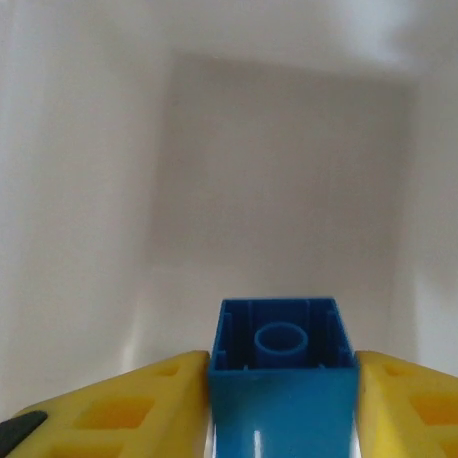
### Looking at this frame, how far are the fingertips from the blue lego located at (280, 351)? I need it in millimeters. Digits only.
5

